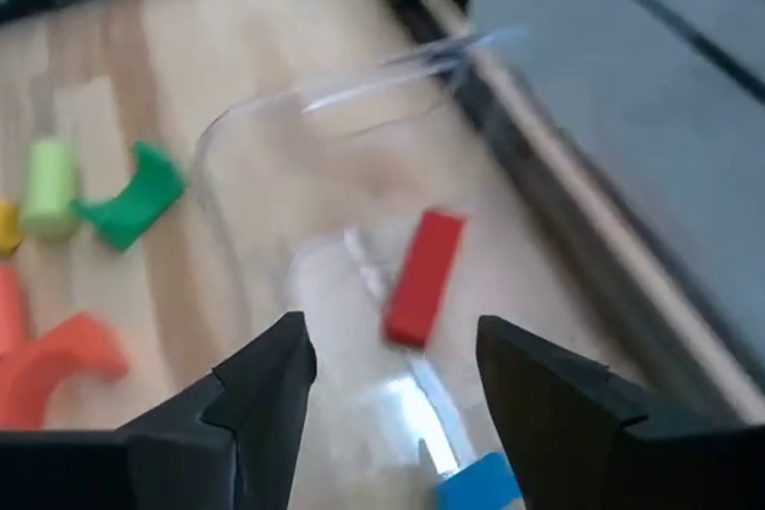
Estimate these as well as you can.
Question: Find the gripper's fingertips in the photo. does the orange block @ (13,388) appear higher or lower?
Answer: The orange block @ (13,388) is lower in the photo.

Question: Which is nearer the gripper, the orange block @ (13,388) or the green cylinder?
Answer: It would be the orange block.

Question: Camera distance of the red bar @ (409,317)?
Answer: The depth is 24.0 cm.

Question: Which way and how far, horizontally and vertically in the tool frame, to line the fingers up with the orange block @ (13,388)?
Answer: Go 17.4 cm left and 8.3 cm down.

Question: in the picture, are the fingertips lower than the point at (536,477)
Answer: No.

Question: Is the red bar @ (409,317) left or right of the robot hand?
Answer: Easy: right.

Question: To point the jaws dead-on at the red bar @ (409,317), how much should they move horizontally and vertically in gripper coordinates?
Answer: Move the gripper 1.9 cm right and 5.9 cm down.

